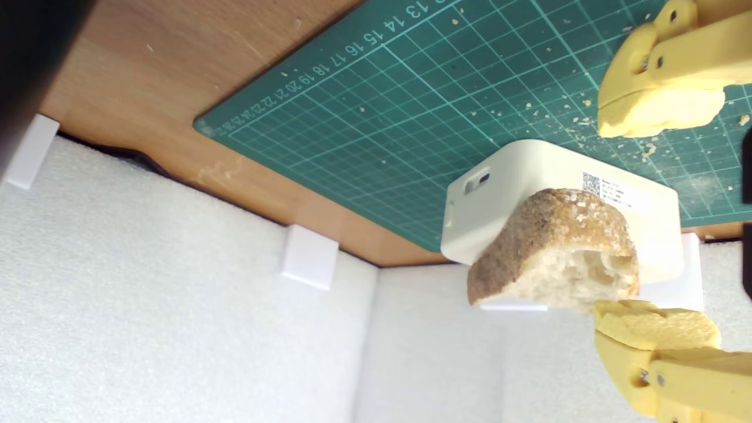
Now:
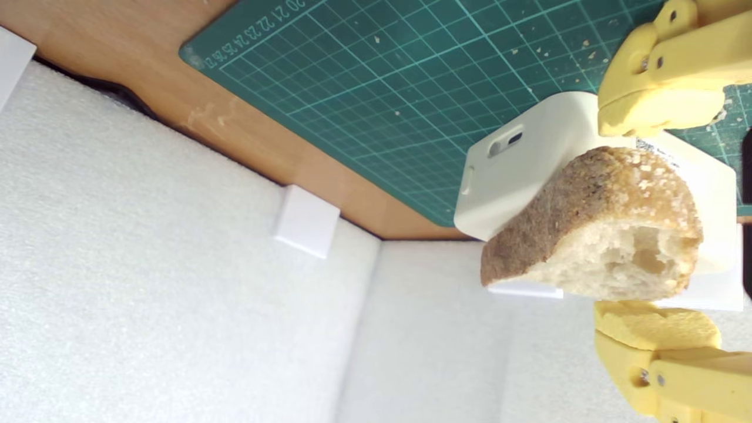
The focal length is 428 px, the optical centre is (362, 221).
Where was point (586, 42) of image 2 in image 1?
[529, 104]
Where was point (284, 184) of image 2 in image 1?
[286, 225]
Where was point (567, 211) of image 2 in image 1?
[525, 241]
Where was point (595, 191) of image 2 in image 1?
[543, 225]
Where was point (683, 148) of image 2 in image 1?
[626, 176]
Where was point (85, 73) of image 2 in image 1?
[104, 143]
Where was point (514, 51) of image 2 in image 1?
[474, 113]
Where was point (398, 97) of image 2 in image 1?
[383, 150]
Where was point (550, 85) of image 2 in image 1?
[507, 135]
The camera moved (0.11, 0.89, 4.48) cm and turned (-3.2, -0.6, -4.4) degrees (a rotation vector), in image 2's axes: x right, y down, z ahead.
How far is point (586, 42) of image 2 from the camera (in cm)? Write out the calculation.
In image 1: (529, 104)
Lens distortion: small
With the camera's turn undone = (529, 104) rotated by (3.2, 0.6, 4.4) degrees = (547, 91)
Disparity in y = 91 - 42 = 49 px
Pixels from centre = 91 - 221 = -130 px
Depth = (focal length × move down - pixels from centre × move ahead) / disparity = (428 × 0.89 - (-130) × 4.48) / 49 = (380.92 - (-582.4)) / 49 = 963.32 / 49 = 19.7 cm
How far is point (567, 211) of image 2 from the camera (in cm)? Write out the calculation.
In image 1: (525, 241)
Lens distortion: small
With the camera's turn undone = (525, 241) rotated by (3.2, 0.6, 4.4) degrees = (529, 230)
Disparity in x = 529 - 567 = -38 px
Pixels from centre = 529 - 362 = 167 px
Depth = (focal length × move right - pixels from centre × move ahead) / disparity = (428 × 0.11 - 167 × 4.48) / (-38) = (47.08 - 748.16) / (-38) = -701.08 / (-38) = 18.4 cm
